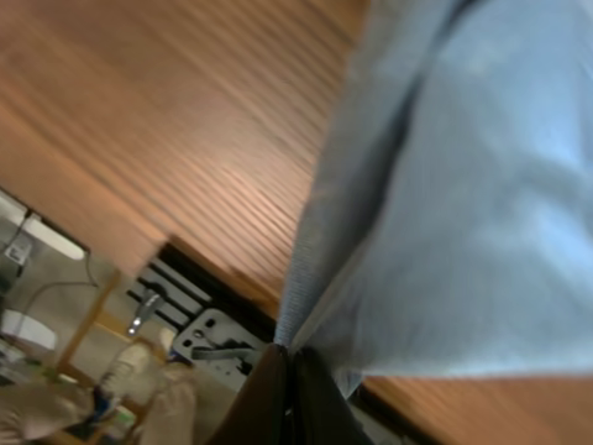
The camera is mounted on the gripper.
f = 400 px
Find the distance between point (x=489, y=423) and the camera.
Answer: About 33.4 cm.
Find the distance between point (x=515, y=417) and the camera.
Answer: About 32.4 cm.
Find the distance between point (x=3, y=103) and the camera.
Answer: About 26.2 cm.
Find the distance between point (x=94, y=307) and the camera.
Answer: About 160.4 cm.
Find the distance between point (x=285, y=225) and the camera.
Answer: About 27.0 cm.
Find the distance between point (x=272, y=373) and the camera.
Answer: About 7.6 cm.
